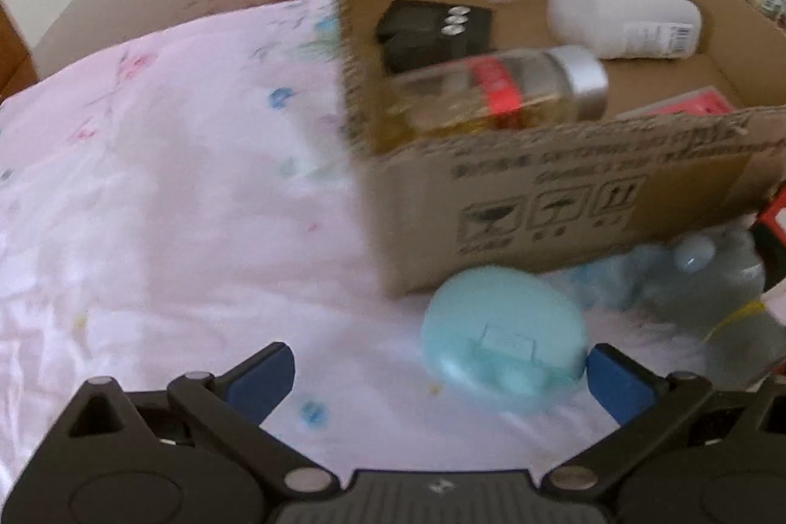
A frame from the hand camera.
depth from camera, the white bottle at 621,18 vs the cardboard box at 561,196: farther
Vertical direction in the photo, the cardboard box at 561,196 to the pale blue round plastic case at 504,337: down.
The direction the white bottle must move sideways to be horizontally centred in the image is left.
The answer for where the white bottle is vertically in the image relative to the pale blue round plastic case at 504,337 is up.
